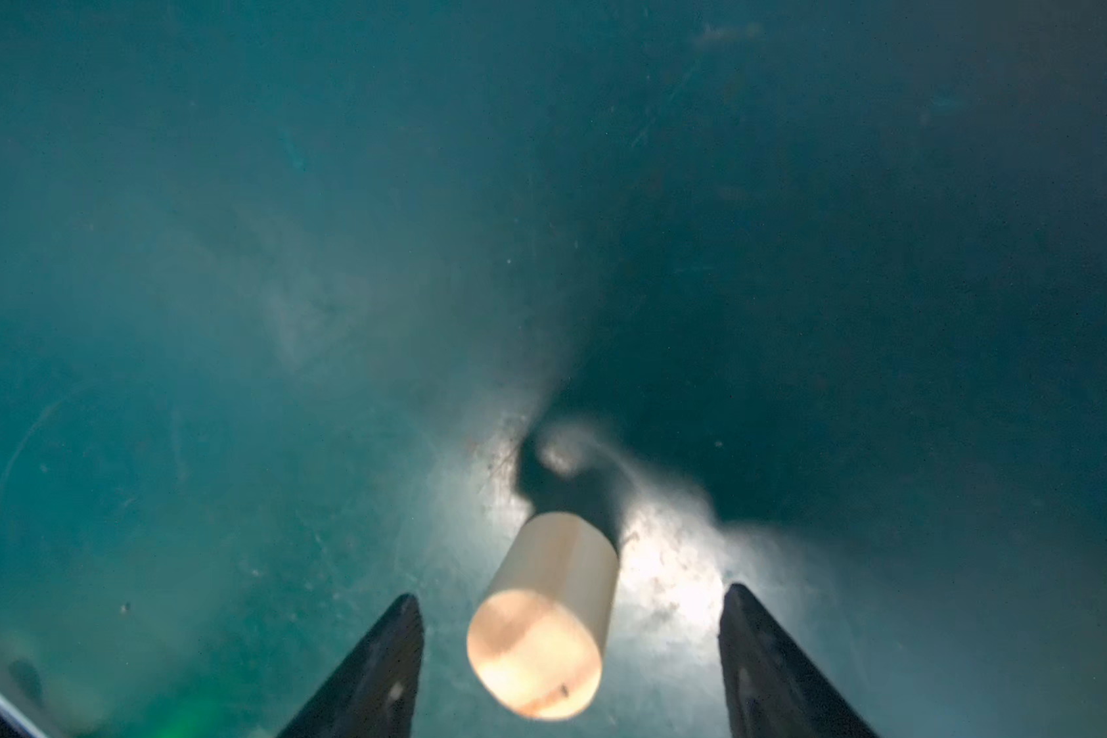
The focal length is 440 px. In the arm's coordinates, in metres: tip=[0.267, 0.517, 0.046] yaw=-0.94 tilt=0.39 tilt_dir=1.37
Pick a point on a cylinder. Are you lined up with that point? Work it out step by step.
Cylinder: at (546, 615)
Going straight down, the gripper lands at: (556, 616)
Offset right in the picture ≈ -0.001 m
Offset up in the picture ≈ 0.005 m
Picture right, in the arm's axes = (cos(yaw), sin(yaw)) = (cos(-0.94), sin(-0.94)) = (0.590, -0.808)
Picture up, in the arm's axes = (-sin(yaw), cos(yaw)) = (0.808, 0.590)
Move = offset right × picture right + offset up × picture up = -0.001 × (0.590, -0.808) + 0.005 × (0.808, 0.590) = (0.003, 0.004) m
Target = tip + move = (0.267, 0.517) + (0.003, 0.004) = (0.270, 0.521) m
Distance to move = √(0.003² + 0.004²) = 0.005 m
Lined up (within 0.02 m)? 0.005 < 0.02, so yes
